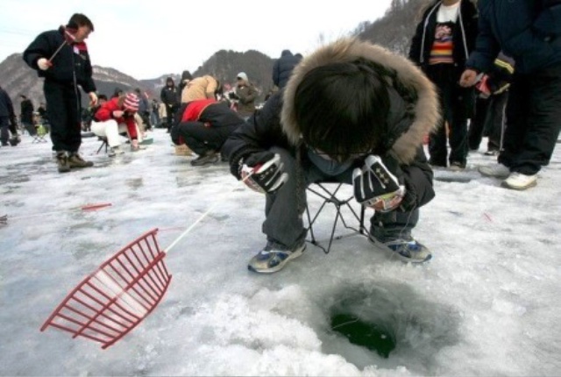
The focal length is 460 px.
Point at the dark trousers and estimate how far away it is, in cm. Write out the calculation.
Pixel: (450, 117)
Endpoints: (448, 64), (450, 162)
Apparent span = √((450 − 448)² + (162 − 64)²) = 98 px
Actual span ≈ 77.0 cm
Distance from the camera = focal length × actual span ÷ apparent span = 460 × 77.0 ÷ 98 = 361.4 cm
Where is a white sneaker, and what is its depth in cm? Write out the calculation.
Pixel: (273, 258)
Endpoints: (247, 267), (305, 246)
Apparent span = √((305 − 247)² + (267 − 246)²) = 62 px
Actual span ≈ 25.9 cm
Distance from the camera = focal length × actual span ÷ apparent span = 460 × 25.9 ÷ 62 = 192.2 cm
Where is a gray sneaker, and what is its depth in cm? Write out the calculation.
Pixel: (405, 249)
Endpoints: (368, 238), (431, 257)
Apparent span = √((431 − 368)² + (257 − 238)²) = 66 px
Actual span ≈ 28.3 cm
Distance from the camera = focal length × actual span ÷ apparent span = 460 × 28.3 ÷ 66 = 197.2 cm
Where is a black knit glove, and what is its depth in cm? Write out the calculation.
Pixel: (263, 172)
Endpoints: (240, 165), (287, 179)
Apparent span = √((287 − 240)² + (179 − 165)²) = 49 px
Actual span ≈ 19.0 cm
Distance from the camera = focal length × actual span ÷ apparent span = 460 × 19.0 ÷ 49 = 178.4 cm
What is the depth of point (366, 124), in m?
1.48
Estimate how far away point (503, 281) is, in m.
1.77
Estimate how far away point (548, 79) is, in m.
2.77
